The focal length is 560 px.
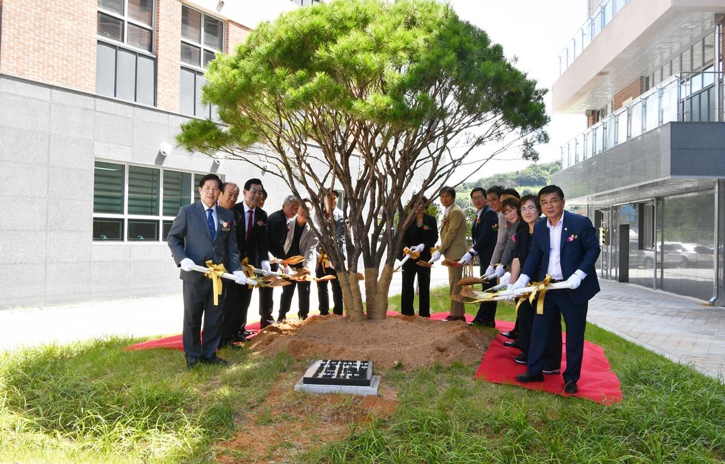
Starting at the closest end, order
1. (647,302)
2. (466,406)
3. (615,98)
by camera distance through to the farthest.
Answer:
(466,406) < (647,302) < (615,98)

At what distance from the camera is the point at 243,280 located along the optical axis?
5457 millimetres

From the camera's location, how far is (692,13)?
12.8 metres

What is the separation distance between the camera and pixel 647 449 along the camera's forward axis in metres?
3.57

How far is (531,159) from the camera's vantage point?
6.85m

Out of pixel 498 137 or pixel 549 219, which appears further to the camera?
pixel 498 137

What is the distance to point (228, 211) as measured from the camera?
5.76 metres

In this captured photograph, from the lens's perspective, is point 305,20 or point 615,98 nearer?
point 305,20

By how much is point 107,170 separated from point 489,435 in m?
10.1

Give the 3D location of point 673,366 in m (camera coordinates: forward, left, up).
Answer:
(5.47, -3.03, -1.31)

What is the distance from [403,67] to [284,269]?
10.8 feet

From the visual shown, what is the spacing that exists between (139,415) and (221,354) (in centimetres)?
194

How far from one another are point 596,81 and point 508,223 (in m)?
14.1

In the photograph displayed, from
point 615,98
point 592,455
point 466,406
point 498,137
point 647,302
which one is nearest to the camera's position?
point 592,455

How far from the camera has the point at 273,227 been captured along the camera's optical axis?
7.54 meters

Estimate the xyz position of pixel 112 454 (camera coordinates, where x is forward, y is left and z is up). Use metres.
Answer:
(3.51, 1.57, -1.39)

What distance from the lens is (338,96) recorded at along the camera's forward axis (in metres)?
5.19

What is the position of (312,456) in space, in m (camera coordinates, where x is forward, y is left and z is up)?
(3.48, 0.31, -1.39)

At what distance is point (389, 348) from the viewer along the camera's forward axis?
18.6 ft

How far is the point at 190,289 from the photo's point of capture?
211 inches

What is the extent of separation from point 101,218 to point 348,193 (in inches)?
265

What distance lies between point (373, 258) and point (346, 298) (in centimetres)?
60

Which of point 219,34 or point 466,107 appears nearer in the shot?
point 466,107
